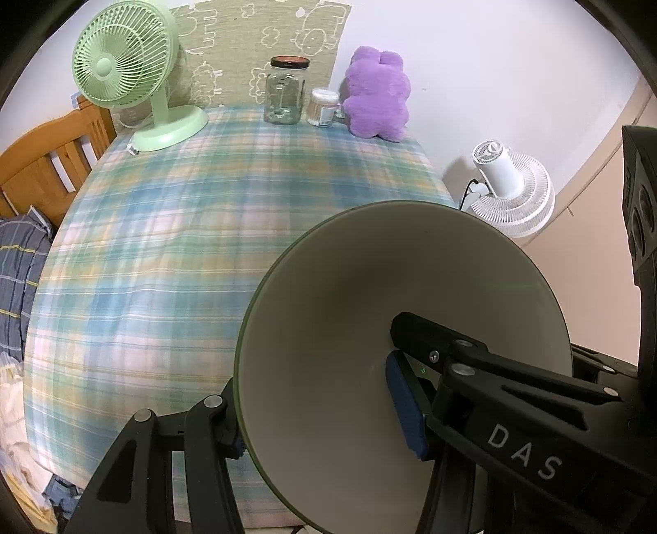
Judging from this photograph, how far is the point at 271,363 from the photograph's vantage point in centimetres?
8.2

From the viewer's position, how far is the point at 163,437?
58mm

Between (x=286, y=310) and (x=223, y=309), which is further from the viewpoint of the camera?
(x=223, y=309)

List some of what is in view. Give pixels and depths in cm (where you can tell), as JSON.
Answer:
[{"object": "dark lid", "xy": [290, 63]}, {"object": "plaid table", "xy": [184, 246], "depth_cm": 26.1}, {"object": "small cotton-swab container", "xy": [324, 107], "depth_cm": 39.5}, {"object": "white floor fan", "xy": [513, 193], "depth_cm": 51.8}, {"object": "green desk fan", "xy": [123, 61]}, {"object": "purple plush toy", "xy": [377, 94], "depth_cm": 37.7}]

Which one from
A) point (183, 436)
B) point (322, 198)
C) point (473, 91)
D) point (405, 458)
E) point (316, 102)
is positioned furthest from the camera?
point (473, 91)

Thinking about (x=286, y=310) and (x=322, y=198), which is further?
(x=322, y=198)

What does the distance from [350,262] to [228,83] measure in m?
0.574

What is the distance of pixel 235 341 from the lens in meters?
0.229

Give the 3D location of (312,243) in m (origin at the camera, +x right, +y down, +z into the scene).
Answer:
(-0.007, -0.015, 0.087)

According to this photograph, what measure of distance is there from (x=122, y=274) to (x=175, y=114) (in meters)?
0.378

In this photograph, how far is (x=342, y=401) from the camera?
4.21 inches

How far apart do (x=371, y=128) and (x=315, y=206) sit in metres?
0.248

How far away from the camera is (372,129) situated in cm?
42.7

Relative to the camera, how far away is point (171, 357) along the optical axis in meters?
0.204

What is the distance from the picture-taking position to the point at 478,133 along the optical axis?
0.563m

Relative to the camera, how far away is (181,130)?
0.342m

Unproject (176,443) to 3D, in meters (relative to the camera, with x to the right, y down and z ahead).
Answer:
(-0.051, 0.052, 0.060)

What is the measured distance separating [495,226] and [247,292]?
631 mm
